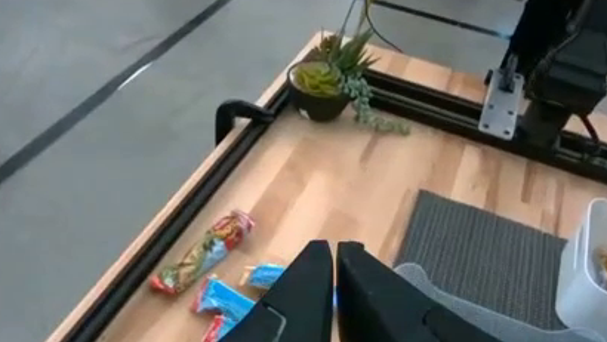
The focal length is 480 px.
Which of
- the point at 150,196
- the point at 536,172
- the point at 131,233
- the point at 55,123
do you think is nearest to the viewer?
the point at 536,172

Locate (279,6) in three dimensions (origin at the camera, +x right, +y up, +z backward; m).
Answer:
(-0.143, 0.947, -2.775)

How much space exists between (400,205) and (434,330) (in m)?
0.565

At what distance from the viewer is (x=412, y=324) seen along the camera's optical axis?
0.220ft

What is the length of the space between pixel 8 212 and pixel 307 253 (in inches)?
70.36

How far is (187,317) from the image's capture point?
47.8cm

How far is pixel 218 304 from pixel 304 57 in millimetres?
437

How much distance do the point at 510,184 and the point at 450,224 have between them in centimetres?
12.9

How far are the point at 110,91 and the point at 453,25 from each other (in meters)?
1.940

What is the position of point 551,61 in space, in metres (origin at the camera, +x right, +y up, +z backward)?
(0.313, 0.138, -0.613)

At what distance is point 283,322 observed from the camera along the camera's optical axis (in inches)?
2.65

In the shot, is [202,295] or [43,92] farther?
[43,92]

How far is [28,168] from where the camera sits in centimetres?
172.7

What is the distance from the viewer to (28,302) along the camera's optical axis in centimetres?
135.0

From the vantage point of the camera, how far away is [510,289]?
21.29 inches

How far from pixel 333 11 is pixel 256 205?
2.404 metres

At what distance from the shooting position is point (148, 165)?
178.6 centimetres

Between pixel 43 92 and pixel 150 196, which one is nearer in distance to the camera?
pixel 150 196

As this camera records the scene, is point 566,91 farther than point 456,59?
No

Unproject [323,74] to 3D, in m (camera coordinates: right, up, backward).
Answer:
(0.027, 0.135, -0.678)

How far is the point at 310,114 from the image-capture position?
710 millimetres

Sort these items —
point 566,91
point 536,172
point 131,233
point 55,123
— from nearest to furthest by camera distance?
point 566,91 → point 536,172 → point 131,233 → point 55,123

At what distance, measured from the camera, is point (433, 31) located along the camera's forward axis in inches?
108.72
